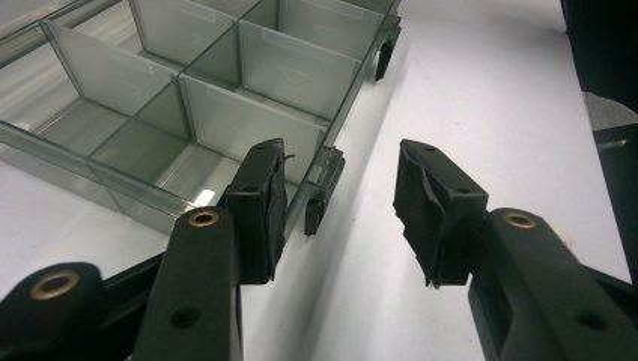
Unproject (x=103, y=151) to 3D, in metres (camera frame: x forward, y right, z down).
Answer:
(0.106, -0.071, -0.010)

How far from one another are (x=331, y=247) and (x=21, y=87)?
0.576 feet

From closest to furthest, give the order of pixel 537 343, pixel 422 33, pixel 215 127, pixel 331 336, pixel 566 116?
1. pixel 537 343
2. pixel 331 336
3. pixel 215 127
4. pixel 566 116
5. pixel 422 33

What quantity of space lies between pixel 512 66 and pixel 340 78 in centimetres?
17.4

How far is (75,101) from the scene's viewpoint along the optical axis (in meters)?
0.17

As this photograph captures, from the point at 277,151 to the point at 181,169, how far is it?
0.08m

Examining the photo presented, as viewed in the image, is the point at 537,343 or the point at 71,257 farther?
the point at 71,257

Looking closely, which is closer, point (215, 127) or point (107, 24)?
point (215, 127)

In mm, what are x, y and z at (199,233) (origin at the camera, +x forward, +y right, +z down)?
(66, -24, 11)

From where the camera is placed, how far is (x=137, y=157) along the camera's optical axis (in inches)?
4.94

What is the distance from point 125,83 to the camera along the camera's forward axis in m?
0.14

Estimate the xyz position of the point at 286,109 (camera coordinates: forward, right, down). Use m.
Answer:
(0.187, -0.019, -0.041)

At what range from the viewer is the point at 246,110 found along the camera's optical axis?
0.13 m

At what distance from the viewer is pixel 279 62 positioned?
0.17m

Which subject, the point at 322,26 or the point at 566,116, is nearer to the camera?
the point at 322,26

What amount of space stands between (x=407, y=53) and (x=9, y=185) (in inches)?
9.51

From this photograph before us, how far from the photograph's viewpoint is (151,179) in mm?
140

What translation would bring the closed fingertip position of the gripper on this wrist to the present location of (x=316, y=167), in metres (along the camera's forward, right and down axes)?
(0.004, -0.011, -0.007)

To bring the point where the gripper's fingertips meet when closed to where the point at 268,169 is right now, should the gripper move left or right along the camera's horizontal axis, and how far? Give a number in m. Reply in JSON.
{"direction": "left", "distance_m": 0.023}

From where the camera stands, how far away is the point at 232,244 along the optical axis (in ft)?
0.21

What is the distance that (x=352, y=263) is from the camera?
0.453 ft

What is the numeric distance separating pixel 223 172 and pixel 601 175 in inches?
8.68

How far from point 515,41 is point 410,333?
0.28 m

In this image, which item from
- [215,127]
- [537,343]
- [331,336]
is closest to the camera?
[537,343]

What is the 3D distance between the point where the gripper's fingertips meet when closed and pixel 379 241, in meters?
0.05

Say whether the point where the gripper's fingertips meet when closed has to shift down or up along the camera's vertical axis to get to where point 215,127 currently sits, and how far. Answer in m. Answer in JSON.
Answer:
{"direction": "up", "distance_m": 0.026}

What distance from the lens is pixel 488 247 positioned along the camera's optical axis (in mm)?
71
